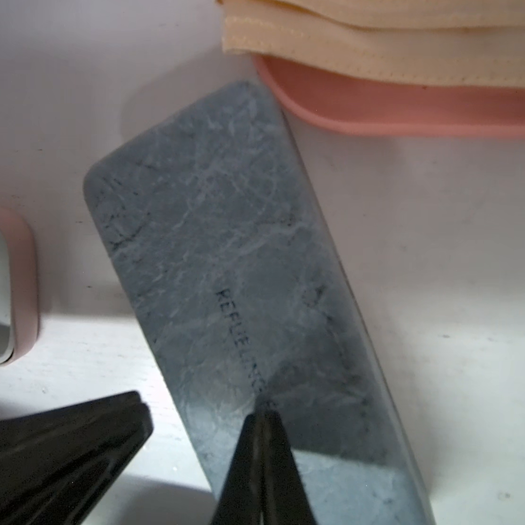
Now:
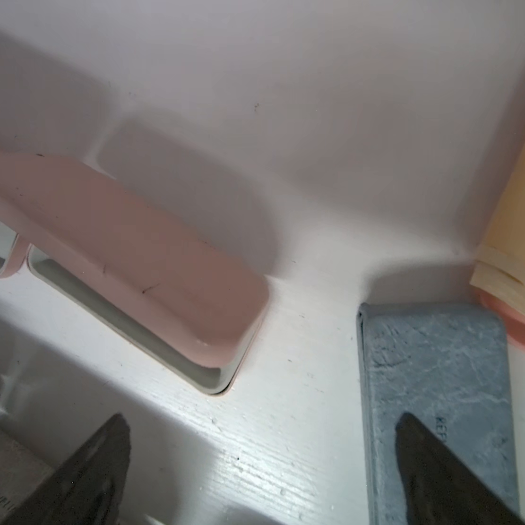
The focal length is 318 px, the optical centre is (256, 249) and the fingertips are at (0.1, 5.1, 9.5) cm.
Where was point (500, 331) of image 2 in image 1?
[260, 105]
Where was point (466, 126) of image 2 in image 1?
out of view
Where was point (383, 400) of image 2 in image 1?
[141, 296]
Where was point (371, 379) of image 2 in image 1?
[119, 272]
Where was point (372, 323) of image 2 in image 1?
[88, 186]
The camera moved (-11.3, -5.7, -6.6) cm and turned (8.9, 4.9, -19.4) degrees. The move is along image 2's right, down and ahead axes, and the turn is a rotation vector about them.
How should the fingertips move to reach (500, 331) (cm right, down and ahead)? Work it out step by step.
In image 1: (260, 105)
Lens distortion: small
With the camera's turn undone = (260, 105) rotated by (-8.9, -4.9, 19.4) degrees = (271, 165)
Shift in x = 271 − 500 = -229 px
Pixels from centre = 271 − 256 = 15 px
Depth = (focal length × move right − pixels from centre × move ahead) / shift = (318 × (-11.3) − 15 × (-6.6)) / (-229) = (-3593.4 − (-99)) / (-229) = -3494.4 / (-229) = 15.3 cm
Right of the camera ≈ 11.8 cm
Down from the camera ≈ 3.7 cm
From the fingertips = (right, down, depth) − fingertips = (11.8, 3.7, 15.3) − (0.1, 5.1, 9.5) = (11.7, -1.4, 5.8) cm
Would the fingertips close on that exact spot? no
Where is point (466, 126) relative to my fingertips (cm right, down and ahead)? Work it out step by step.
In image 1: out of view, so can't triangulate
Depth by eye ≈ 18.5 cm
Right of the camera ≈ 12.2 cm
Down from the camera ≈ -6.7 cm
From the fingertips = (right, down, depth) − fingertips = (12.2, -6.7, 18.5) − (0.1, 5.1, 9.5) = (12.1, -11.8, 9.0) cm
Would the fingertips close on that exact spot? no
